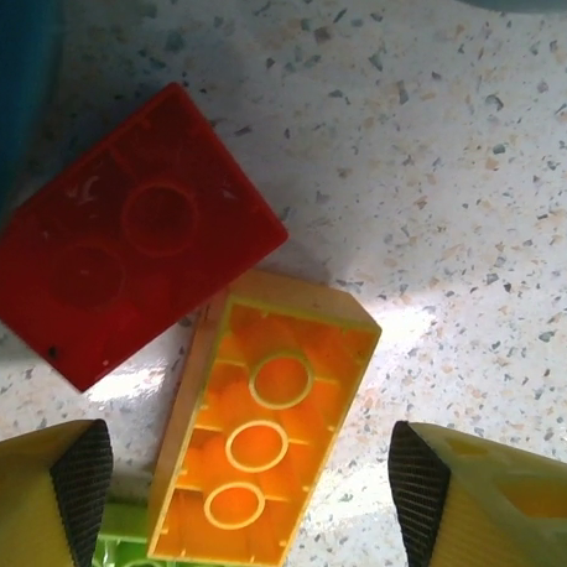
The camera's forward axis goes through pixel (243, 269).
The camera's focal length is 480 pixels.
Q1. Please determine the vector pointing from the gripper's fingertips to the red square, with components in millimetres along the camera axes (x right, y down, z forward).
A1. -16, -43, -12

